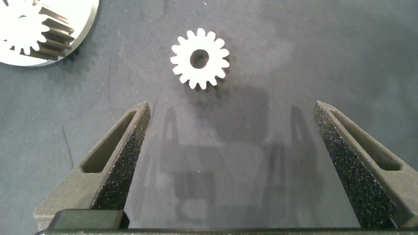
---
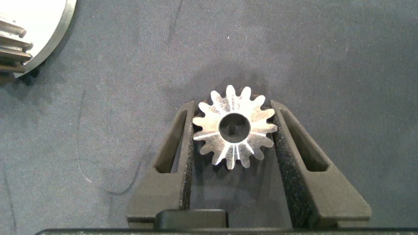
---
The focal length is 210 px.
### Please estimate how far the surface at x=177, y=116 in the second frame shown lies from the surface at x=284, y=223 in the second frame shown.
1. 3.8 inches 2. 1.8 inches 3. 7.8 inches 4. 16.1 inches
1

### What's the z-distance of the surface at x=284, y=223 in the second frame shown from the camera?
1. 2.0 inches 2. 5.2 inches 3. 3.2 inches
2

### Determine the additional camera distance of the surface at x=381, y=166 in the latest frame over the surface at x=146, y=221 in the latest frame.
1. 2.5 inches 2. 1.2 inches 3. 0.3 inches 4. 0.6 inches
1

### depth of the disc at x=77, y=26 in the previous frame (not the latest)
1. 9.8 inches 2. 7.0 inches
2

